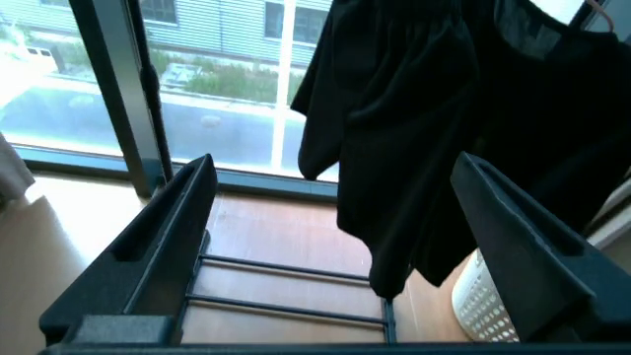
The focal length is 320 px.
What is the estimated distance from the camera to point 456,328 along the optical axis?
1222 millimetres

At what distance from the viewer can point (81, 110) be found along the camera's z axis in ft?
4.655

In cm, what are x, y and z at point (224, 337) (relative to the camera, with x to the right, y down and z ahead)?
(-30.0, 55.1, 108.8)

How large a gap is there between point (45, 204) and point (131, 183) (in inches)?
13.49

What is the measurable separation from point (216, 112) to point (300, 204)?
0.586 metres

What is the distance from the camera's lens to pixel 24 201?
138.8 centimetres

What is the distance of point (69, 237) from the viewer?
1290 millimetres

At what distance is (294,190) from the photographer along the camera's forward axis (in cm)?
156.6

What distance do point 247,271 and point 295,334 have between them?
310 mm

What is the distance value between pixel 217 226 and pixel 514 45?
1.275m

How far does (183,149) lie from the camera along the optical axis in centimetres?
151.6

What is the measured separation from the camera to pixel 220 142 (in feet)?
4.782

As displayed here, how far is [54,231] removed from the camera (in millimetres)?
1299

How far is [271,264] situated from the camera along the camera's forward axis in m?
1.308

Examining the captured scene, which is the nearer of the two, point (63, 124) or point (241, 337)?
point (241, 337)

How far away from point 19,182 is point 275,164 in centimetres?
111.3

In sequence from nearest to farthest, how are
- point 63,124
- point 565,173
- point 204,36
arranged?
point 565,173
point 204,36
point 63,124

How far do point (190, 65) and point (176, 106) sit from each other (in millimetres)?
215

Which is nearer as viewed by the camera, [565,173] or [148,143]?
[565,173]

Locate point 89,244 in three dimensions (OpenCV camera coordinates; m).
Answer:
(-0.900, 0.270, 1.280)

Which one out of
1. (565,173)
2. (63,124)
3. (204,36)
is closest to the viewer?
(565,173)

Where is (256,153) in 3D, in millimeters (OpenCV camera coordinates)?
(-255, -112, 1484)

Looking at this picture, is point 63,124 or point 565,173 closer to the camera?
point 565,173
